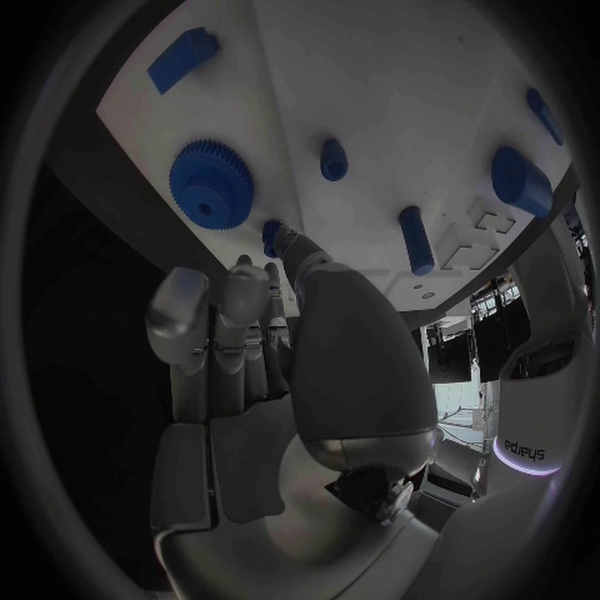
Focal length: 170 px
1. What depth would a depth sensor at the camera report for pixel x=383, y=190? Roughly is fine.
Approximately 0.09 meters
2. What depth would a depth sensor at the camera report for pixel x=206, y=230? Roughly is fine.
Approximately 0.14 meters
3. What depth would a depth sensor at the camera report for the gear near x=210, y=184? Roughly is fine.
Approximately 0.08 meters
4. What depth would a depth sensor at the camera report for the small blue peg near x=270, y=233? Roughly is fine.
Approximately 0.13 meters
5. What depth would a depth sensor at the camera report for pixel x=264, y=196? Roughly is fine.
Approximately 0.12 meters
